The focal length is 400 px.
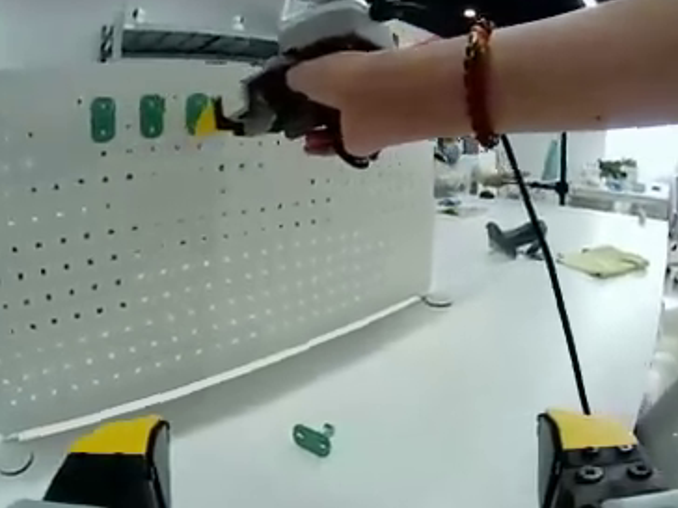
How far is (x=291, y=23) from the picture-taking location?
0.241 meters

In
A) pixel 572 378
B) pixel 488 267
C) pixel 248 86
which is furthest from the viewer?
pixel 488 267

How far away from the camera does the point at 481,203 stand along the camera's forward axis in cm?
191.4

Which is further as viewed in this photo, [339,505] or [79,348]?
[79,348]

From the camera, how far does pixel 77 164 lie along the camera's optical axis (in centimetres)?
30.5

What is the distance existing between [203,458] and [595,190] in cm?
348.4

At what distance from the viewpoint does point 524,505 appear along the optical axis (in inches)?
9.87

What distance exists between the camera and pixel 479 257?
0.968 metres

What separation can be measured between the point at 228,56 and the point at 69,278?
2.905 metres

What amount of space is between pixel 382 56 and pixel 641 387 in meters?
0.485

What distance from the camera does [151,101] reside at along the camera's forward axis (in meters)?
0.341

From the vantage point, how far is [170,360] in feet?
1.347

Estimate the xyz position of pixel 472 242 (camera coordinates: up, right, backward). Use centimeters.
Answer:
(3.1, 39.2, -111.6)

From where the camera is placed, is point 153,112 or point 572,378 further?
point 572,378

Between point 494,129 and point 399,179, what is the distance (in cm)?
44.3

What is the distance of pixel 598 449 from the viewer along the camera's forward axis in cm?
7.6

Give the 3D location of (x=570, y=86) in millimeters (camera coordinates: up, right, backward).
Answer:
(74, 104, -143)

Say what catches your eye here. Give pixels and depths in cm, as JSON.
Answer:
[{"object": "wide panel", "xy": [172, 248], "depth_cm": 39.1}]
